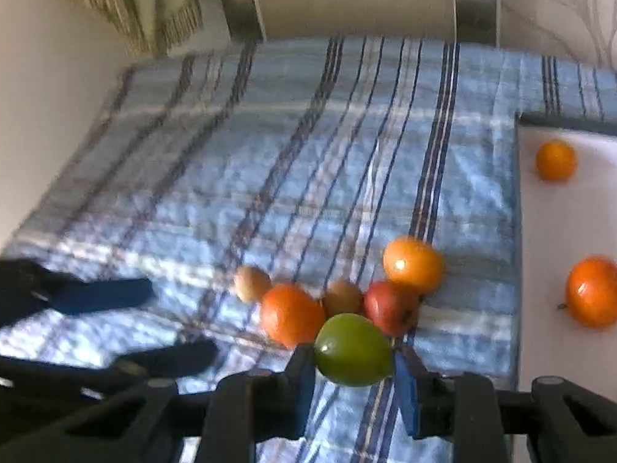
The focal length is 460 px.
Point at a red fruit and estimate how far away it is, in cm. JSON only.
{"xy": [389, 304], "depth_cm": 24.5}
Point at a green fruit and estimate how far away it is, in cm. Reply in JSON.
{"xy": [351, 353], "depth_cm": 13.8}
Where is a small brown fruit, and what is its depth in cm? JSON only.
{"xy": [342, 298], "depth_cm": 25.6}
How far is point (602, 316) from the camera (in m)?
0.214
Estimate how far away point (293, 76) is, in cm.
48.2
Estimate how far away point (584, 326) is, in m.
0.235
